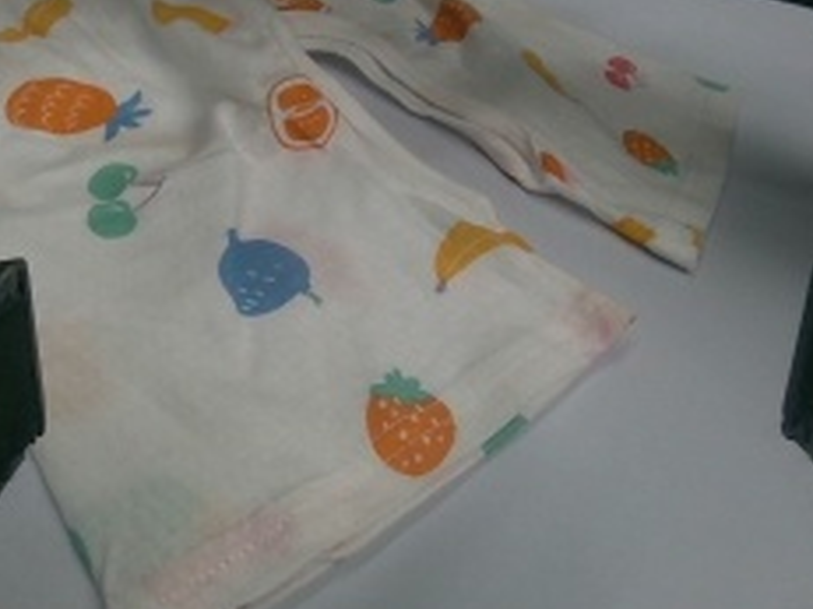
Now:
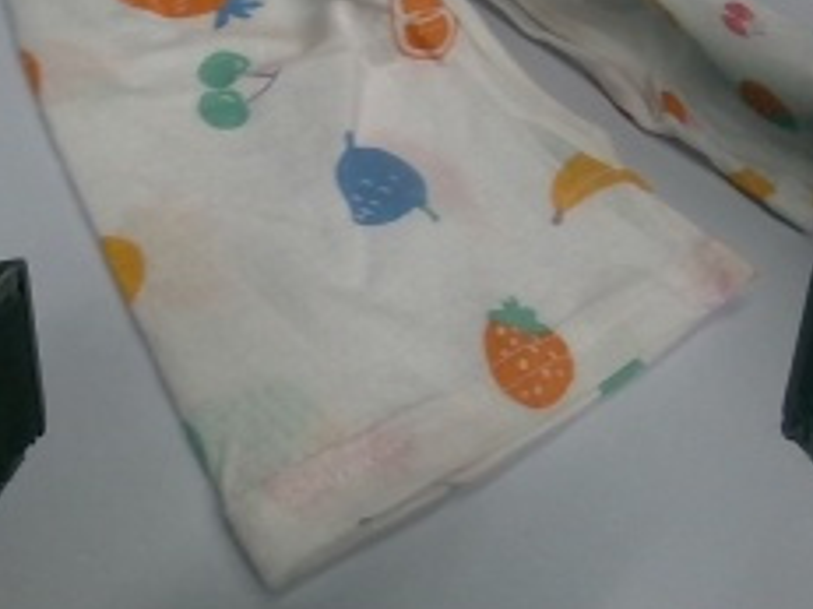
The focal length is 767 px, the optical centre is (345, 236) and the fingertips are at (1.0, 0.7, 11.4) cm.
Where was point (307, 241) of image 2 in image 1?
[192, 337]
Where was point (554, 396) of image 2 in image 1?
[434, 461]
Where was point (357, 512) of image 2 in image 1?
[236, 599]
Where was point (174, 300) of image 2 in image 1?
[60, 411]
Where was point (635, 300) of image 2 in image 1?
[517, 358]
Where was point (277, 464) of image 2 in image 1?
[158, 560]
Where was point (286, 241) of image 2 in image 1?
[172, 340]
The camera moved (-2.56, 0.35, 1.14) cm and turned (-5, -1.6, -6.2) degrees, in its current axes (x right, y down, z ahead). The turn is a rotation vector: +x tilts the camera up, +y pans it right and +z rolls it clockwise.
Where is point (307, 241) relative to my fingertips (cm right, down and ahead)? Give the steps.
Match in image 1: (192, 337)
Lens distortion: small
Corrected for the turn = (192, 337) rotated by (5, 1.6, 6.2) degrees = (209, 254)
Shift in x = 209 - 307 = -98 px
Pixels from centre = 209 - 345 = -136 px
Depth = (focal length * move right - pixels from centre * move ahead) / shift = (767 * (-2.56) - (-136) * 1.14) / (-98) = (-1963.52 - (-155.04)) / (-98) = -1808.48 / (-98) = 18.5 cm
Right of the camera = (x - centre x) * depth / focal length = (307 - 345) * 18.5 / 767 = -0.9 cm
Down from the camera = (y - centre y) * depth / focal length = (241 - 236) * 18.5 / 767 = 0.1 cm
Offset = (right, down, depth) - fingertips = (-0.9, 0.1, 18.5) - (1.0, 0.7, 11.4) = (-1.9, -0.6, 7.1) cm
Between the fingers? no
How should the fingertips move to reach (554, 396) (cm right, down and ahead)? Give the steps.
Match in image 1: (434, 461)
Lens distortion: small
Corrected for the turn = (434, 461) rotated by (5, 1.6, 6.2) degrees = (433, 400)
Shift in x = 433 - 554 = -121 px
Pixels from centre = 433 - 345 = 88 px
Depth = (focal length * move right - pixels from centre * move ahead) / shift = (767 * (-2.56) - 88 * 1.14) / (-121) = (-1963.52 - 100.32) / (-121) = -2063.84 / (-121) = 17.1 cm
Right of the camera = (x - centre x) * depth / focal length = (554 - 345) * 17.1 / 767 = 4.7 cm
Down from the camera = (y - centre y) * depth / focal length = (396 - 236) * 17.1 / 767 = 3.6 cm
Offset = (right, down, depth) - fingertips = (4.7, 3.6, 17.1) - (1.0, 0.7, 11.4) = (3.7, 2.9, 5.7) cm
Between the fingers? no
